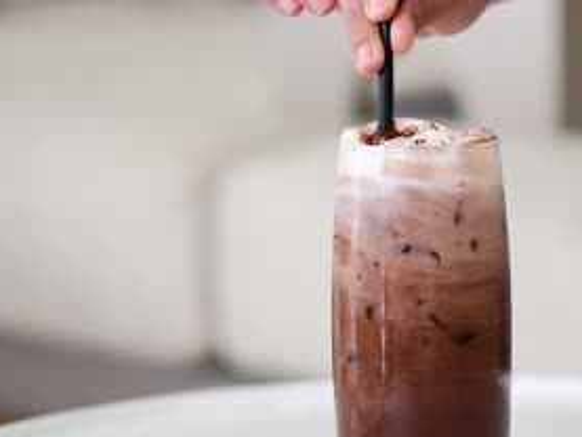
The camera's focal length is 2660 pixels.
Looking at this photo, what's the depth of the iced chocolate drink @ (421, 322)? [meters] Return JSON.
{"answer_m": 0.991}
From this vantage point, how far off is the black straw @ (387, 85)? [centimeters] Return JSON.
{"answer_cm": 100.2}
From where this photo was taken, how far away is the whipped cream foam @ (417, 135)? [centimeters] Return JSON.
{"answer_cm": 100.5}
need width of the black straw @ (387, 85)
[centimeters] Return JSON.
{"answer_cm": 0.6}
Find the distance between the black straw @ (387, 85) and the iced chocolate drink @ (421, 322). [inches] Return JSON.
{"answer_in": 3.6}
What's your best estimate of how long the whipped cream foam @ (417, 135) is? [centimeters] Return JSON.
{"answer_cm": 5.9}
